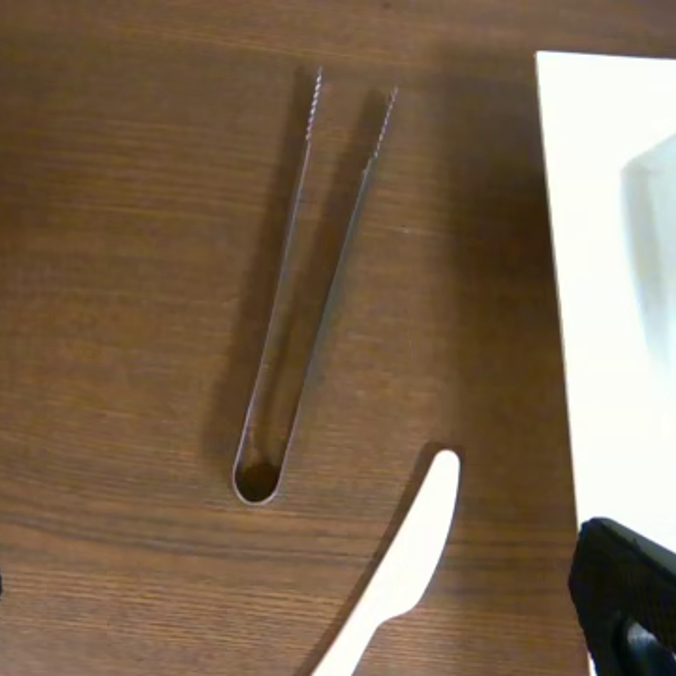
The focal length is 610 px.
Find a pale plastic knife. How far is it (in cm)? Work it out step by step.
Position in the image: (406, 569)
Edges: (381, 562), (425, 587)
Apparent size = sqrt((425 - 381)^2 + (587 - 562)^2) = 51 px
True size: about 2.2 cm
Distance from the camera = focal length * true size / apparent size = 610 * 2.2 / 51 = 26.3 cm
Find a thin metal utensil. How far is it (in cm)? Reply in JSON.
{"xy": [256, 479], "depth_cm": 28.3}
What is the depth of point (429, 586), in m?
0.273
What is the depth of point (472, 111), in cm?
33.9
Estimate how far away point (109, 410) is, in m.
0.289
